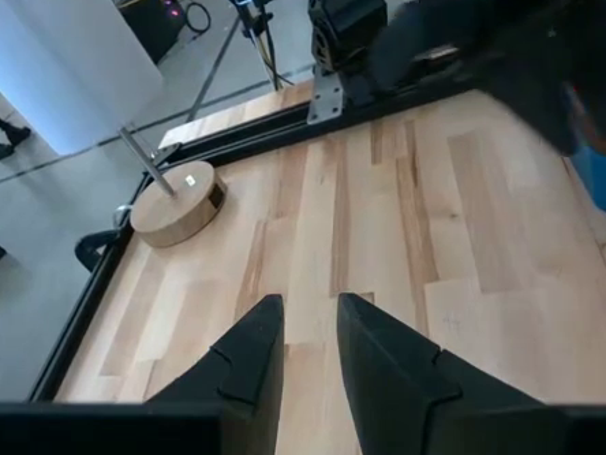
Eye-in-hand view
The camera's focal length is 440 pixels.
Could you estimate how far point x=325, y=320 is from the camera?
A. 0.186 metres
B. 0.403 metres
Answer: B
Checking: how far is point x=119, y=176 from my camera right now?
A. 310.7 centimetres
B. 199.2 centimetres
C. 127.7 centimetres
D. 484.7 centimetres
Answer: A
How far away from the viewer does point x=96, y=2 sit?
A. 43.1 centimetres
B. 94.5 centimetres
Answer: A
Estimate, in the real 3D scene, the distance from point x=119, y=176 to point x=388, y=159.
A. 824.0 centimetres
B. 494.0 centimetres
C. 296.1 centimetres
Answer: C
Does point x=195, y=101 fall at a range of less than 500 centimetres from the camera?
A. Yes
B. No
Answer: A
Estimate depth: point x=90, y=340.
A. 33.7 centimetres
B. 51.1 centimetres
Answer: B
